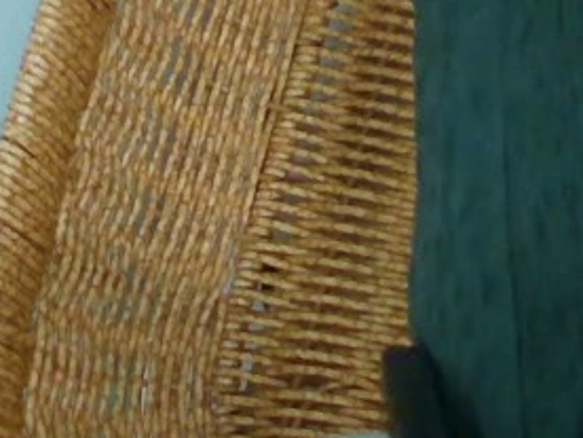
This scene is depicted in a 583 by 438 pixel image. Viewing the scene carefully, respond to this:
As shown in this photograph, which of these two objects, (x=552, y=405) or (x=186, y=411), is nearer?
(x=552, y=405)

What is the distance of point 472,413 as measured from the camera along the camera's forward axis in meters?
0.17

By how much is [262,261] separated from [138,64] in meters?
0.07

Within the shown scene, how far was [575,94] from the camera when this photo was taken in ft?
0.62

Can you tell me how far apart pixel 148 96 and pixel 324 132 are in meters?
0.05

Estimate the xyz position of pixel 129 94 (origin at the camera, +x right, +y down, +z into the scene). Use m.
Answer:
(-0.046, -0.035, 0.365)

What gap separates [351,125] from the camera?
0.38 metres

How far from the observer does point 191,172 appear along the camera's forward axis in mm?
381

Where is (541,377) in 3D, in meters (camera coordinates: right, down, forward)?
(0.034, 0.022, 0.172)

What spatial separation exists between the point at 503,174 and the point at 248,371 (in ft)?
0.64

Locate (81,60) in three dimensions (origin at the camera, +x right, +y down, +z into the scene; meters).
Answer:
(-0.056, -0.042, 0.347)

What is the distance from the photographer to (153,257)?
0.37 meters

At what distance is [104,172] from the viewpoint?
358mm

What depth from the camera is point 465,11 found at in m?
0.20

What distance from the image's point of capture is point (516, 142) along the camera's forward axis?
185mm

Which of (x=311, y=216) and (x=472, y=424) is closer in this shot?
(x=472, y=424)

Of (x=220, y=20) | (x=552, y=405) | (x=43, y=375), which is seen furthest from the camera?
(x=220, y=20)

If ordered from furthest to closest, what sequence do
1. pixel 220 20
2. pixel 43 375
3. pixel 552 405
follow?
1. pixel 220 20
2. pixel 43 375
3. pixel 552 405

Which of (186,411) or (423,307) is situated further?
(186,411)

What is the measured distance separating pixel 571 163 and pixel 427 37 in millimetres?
34

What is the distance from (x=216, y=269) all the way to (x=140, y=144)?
0.139 feet

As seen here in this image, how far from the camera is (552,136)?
0.609 ft
